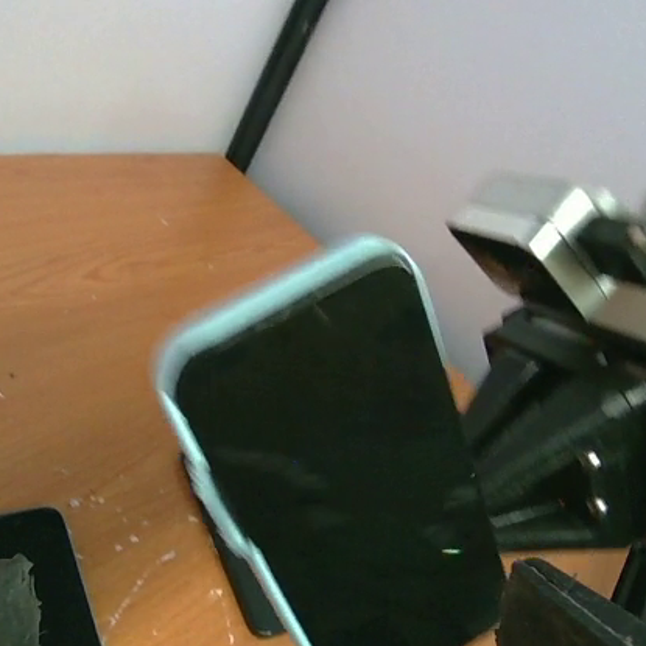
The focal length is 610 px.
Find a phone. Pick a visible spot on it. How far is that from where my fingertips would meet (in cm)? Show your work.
Where the fingertips would meet: at (268, 598), depth ≈ 9.5 cm
Phone: at (307, 400), depth ≈ 15.9 cm
Forward = object depth - fingertip depth = 15.9 - 9.5 = 6.4 cm
Right of the fingertips ≈ 1.1 cm
Down from the fingertips ≈ -2.8 cm
Distance = √(forward² + right² + down²) = √(6.4² + 1.1² + (-2.8)²) = 7.1 cm
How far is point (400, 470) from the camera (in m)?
0.17
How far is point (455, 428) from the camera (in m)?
0.18
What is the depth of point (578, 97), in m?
0.61
